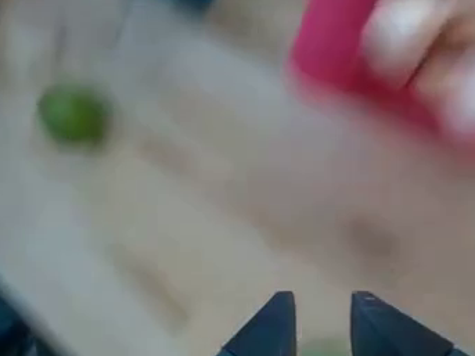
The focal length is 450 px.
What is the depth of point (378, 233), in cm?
28.3
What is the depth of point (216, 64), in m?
0.327
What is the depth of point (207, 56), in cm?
33.0
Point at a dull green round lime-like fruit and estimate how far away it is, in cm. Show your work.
Pixel: (72, 107)
Opposite edges: (71, 143), (74, 85)
Size in the image = sqrt((74 - 71)^2 + (143 - 85)^2) = 58 px
True size ≈ 4.6 cm
Distance = focal length * true size / size in the image = 450 * 4.6 / 58 = 35.7 cm
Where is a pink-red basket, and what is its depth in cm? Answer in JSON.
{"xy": [330, 67], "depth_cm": 24.4}
